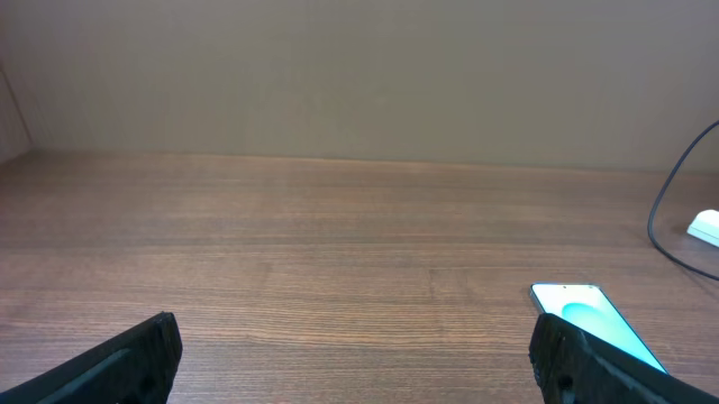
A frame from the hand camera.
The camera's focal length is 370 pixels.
The phone at pixel (578, 302) within 0.6 metres of the fingers' ends? Answer yes or no.
yes
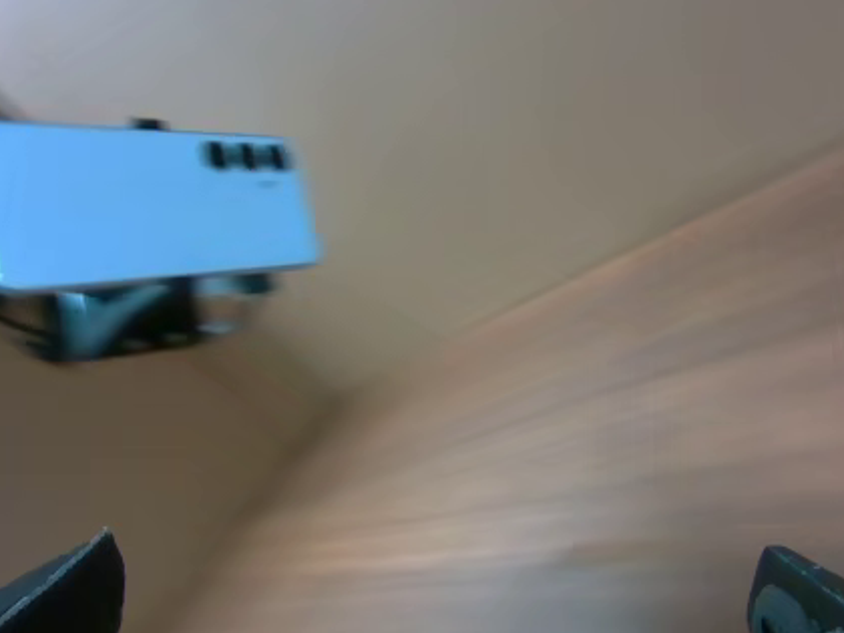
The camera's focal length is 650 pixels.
The phone at pixel (103, 205) within 0.56 metres of the fingers' ends? Answer yes or no.
yes
